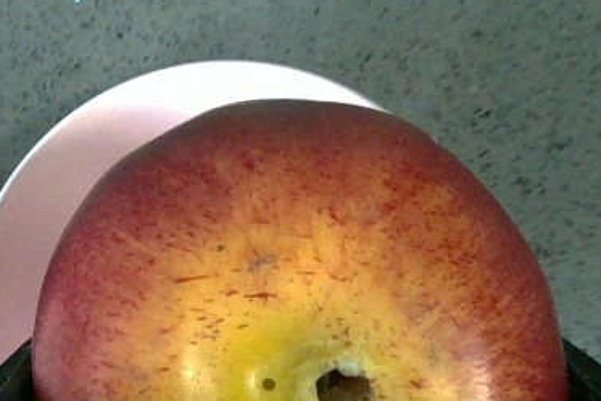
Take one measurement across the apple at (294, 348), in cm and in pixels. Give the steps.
Actual size ≈ 6.5 cm
Edge pixels: (34, 348), (561, 348)
Size in pixels = 561 − 34 = 527 px
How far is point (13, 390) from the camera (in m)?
0.081
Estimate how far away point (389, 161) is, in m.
0.078
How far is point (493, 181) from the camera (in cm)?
19.8
